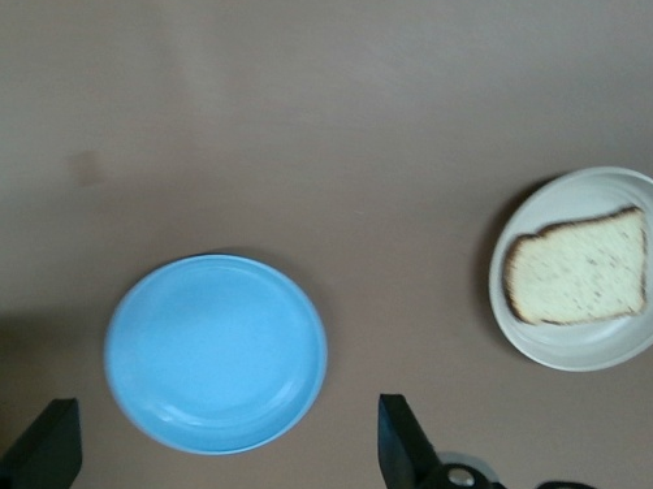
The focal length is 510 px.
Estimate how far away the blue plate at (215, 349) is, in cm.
46.8
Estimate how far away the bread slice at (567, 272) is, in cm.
48.9
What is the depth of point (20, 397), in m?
0.481
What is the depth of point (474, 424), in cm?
51.8
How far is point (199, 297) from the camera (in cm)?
46.4
